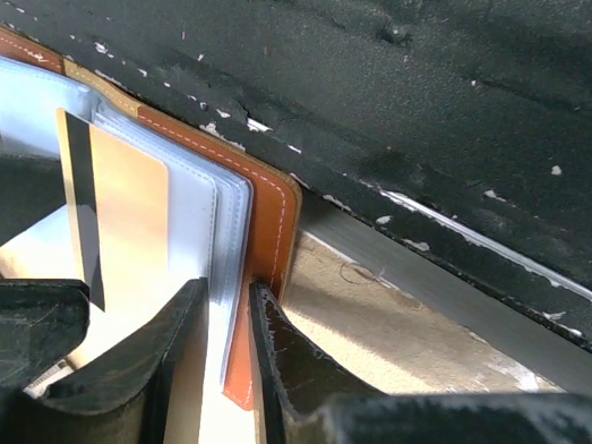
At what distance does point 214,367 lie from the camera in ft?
0.57

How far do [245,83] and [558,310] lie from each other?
8.5cm

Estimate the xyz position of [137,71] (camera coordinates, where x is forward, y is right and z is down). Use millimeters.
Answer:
(140, -47, -44)

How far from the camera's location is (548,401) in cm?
3.5

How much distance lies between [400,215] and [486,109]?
0.03 meters

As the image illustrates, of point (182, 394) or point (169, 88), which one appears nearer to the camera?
point (182, 394)

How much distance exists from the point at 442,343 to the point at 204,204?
0.07 m

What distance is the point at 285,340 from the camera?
9.6 centimetres

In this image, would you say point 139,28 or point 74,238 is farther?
point 74,238

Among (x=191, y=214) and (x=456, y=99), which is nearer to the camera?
(x=456, y=99)

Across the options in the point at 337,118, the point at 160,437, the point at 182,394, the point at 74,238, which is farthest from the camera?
the point at 74,238

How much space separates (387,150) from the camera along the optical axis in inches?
4.18

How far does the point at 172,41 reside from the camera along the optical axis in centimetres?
12.7

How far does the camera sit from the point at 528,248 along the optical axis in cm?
9.9

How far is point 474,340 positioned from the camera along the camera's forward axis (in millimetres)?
118

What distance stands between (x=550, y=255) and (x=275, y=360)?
56 mm

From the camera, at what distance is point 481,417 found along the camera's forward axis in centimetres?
3.3

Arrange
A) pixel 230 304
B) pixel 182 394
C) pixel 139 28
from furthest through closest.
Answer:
pixel 230 304, pixel 139 28, pixel 182 394

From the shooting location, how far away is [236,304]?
0.15m

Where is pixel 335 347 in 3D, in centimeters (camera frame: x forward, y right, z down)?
(14.6, 1.1, 3.7)

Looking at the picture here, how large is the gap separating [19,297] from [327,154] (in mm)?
73

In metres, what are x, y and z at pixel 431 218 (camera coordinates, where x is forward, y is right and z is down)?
(0.107, 0.029, -0.001)

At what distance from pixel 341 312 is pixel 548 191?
65mm
